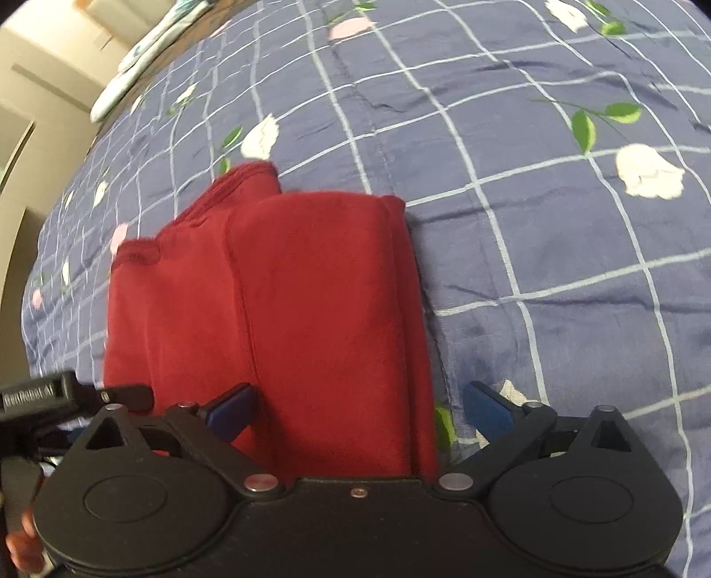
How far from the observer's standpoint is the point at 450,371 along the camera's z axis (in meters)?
0.149

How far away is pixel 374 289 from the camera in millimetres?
126

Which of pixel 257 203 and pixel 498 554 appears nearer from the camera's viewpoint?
pixel 498 554

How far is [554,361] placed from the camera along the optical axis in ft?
0.422

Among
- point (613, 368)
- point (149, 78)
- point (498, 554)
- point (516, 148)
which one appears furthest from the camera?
point (149, 78)

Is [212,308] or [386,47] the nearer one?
[212,308]

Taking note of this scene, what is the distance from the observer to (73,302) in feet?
1.338

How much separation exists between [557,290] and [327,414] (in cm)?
11.5

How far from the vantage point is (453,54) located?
190 mm

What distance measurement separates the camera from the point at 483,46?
0.180m

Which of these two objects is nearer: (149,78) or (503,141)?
(503,141)

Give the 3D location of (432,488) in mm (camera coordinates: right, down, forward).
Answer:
(14, 34, 55)

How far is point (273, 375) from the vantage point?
5.29 inches

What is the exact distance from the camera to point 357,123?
0.212 metres

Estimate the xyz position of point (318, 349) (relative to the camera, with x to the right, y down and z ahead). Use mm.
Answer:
(-16, 17, 129)

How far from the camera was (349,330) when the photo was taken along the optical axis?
0.412 ft

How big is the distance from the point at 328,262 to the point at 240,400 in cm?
6.5

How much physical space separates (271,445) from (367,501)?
83mm

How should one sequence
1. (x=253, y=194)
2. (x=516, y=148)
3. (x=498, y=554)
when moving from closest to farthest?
(x=498, y=554), (x=516, y=148), (x=253, y=194)

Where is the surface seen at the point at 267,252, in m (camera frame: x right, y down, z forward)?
(-0.043, -0.025, 0.150)

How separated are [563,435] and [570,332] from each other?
0.231 ft

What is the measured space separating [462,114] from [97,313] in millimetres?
462

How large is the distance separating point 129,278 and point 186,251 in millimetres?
69
